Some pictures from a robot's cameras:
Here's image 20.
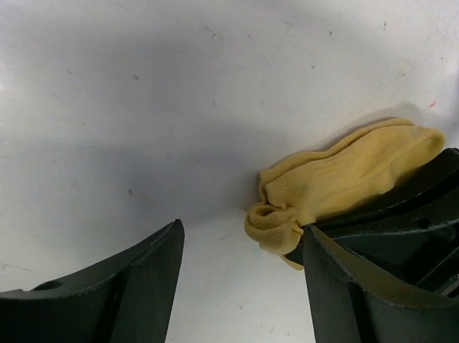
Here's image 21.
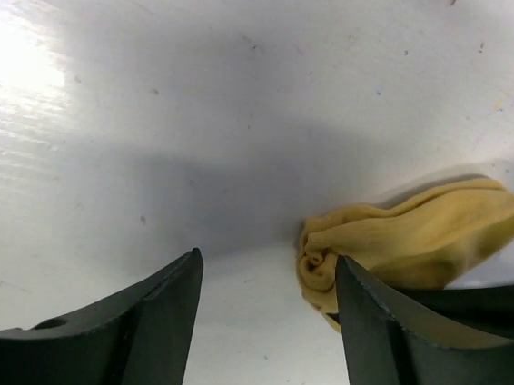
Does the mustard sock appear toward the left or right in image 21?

right

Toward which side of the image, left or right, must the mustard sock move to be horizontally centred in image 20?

left

